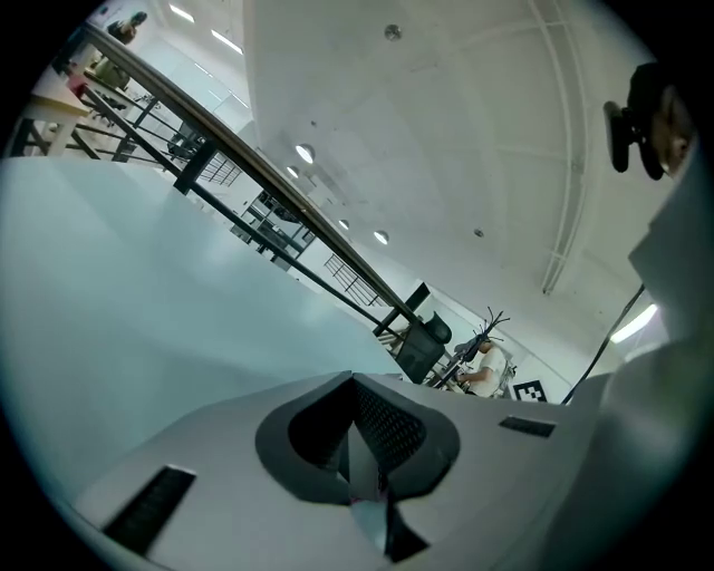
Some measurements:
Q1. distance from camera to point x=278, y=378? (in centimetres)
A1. 20.4 cm

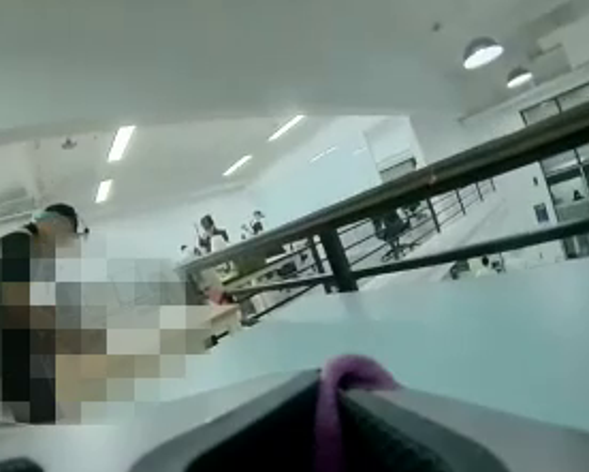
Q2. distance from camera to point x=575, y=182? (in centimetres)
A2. 476.0 cm

